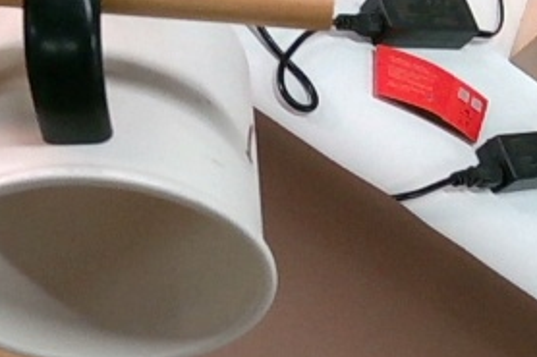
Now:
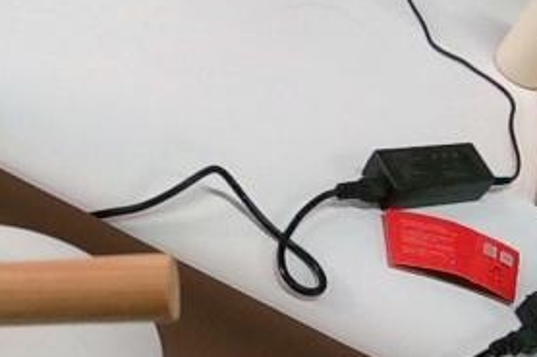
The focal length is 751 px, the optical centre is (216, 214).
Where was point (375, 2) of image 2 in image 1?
out of view
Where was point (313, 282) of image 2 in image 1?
[306, 100]
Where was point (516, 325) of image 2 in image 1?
[475, 162]
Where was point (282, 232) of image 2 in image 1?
[284, 52]
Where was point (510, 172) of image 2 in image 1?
[493, 27]
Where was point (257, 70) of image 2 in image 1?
out of view
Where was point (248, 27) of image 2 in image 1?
out of view
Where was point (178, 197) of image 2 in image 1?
hidden
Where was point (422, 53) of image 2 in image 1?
out of view
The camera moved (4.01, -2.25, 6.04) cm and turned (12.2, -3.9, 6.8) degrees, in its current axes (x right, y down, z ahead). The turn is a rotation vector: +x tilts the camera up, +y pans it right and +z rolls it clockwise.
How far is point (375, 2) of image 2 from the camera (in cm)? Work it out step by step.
Match in image 1: out of view, so can't triangulate
Depth by eye ≈ 82.9 cm
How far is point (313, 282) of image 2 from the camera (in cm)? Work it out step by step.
Match in image 1: (306, 100)
Lens distortion: small
Without the rotation = (306, 100) rotated by (-12.2, 3.9, -6.8) degrees = (352, 247)
Parallax in x = 352 − 313 = 39 px
Pixels from centre = 352 − 216 = 136 px
Depth = (focal length × move right − pixels from centre × move ahead) ÷ parallax = (751 × 4.01 − 136 × 6.04) ÷ 39 = (3011.51 − 821.44) ÷ 39 = 2190.07 ÷ 39 = 56.2 cm
